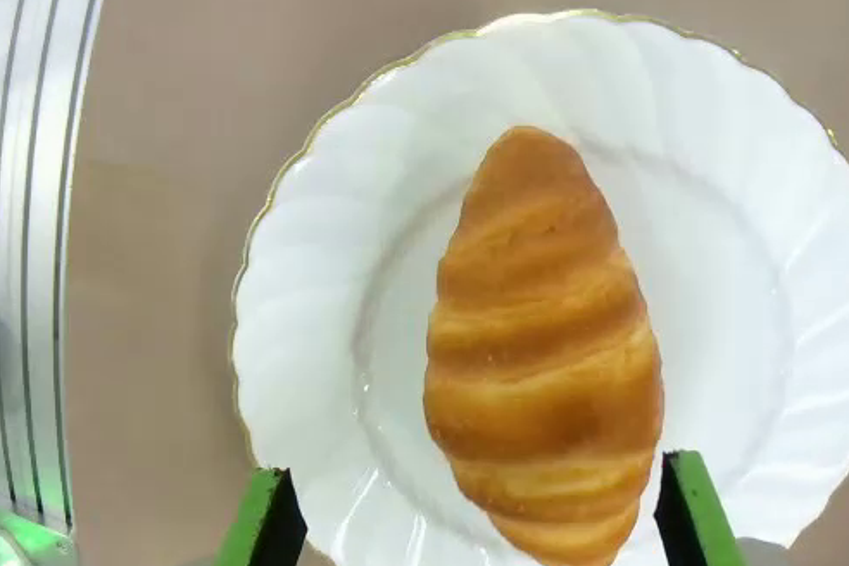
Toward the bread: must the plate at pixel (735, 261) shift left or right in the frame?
left
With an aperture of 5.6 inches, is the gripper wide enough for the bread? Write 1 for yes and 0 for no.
1
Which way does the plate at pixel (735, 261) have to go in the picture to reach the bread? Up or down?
down
